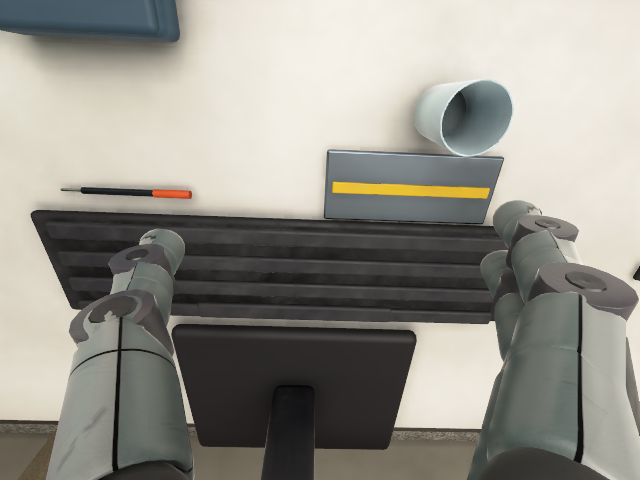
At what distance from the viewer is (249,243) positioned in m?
0.42

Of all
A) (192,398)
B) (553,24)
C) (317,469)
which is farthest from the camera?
(317,469)

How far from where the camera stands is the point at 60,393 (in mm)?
619

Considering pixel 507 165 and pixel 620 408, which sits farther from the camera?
pixel 507 165

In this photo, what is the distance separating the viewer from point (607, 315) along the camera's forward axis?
0.191 ft

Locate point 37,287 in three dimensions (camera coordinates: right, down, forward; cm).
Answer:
(-47.7, 8.0, 49.3)

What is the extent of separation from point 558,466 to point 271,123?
0.40 meters

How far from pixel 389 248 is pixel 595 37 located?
33.9 cm

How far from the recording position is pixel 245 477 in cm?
177.9

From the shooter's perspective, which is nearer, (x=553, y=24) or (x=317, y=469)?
(x=553, y=24)

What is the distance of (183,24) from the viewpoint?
32.8cm

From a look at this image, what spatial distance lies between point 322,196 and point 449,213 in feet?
0.61

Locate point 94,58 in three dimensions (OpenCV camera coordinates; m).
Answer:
(-0.265, -0.213, 0.343)

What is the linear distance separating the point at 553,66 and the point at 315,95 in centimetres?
28.7

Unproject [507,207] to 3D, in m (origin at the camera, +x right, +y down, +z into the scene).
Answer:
(0.072, -0.013, 0.112)

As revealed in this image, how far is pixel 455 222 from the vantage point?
433mm

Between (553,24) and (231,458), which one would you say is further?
(231,458)

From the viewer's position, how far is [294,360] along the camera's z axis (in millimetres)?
534

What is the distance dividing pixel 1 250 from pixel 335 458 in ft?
6.86

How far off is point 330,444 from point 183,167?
0.65m

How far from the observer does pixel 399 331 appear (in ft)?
1.72

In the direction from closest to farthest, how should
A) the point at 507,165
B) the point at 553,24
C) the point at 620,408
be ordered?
1. the point at 620,408
2. the point at 553,24
3. the point at 507,165

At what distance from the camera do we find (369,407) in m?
0.60
